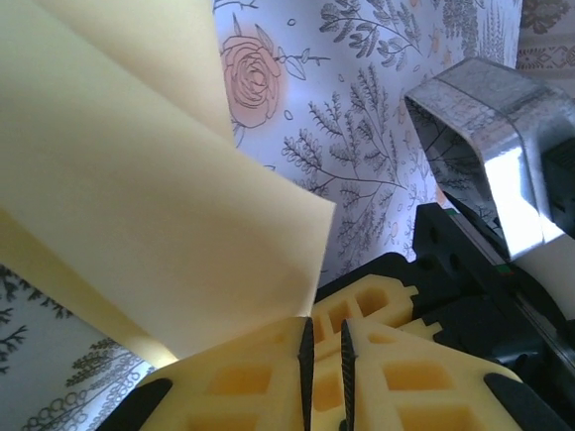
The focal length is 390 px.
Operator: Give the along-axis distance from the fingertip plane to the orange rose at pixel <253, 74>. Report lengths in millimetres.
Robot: 48
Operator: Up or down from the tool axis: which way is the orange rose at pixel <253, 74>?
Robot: up
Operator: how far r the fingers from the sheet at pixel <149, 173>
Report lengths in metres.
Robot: 0.06
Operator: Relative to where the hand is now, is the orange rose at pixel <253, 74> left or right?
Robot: left
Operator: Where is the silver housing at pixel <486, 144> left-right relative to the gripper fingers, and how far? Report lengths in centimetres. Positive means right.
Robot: +3
